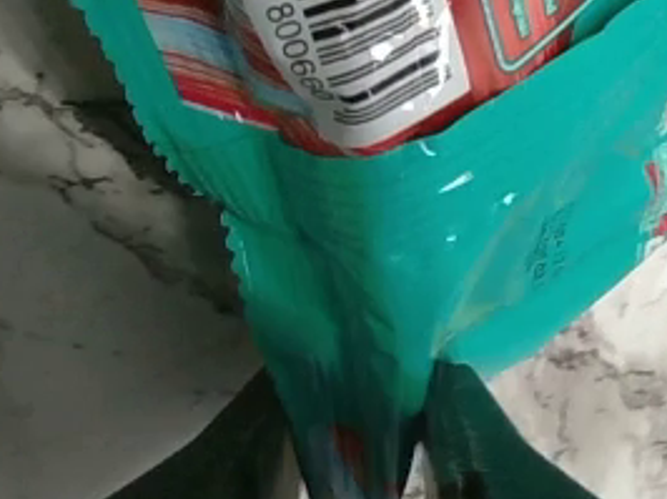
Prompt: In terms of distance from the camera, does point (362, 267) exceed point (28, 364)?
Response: no

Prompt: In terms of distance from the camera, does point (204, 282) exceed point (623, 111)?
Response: yes

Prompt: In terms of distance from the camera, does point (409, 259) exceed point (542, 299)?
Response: no

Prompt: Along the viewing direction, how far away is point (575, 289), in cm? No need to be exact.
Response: 15 centimetres

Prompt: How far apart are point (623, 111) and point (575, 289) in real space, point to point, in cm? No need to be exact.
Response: 3 centimetres

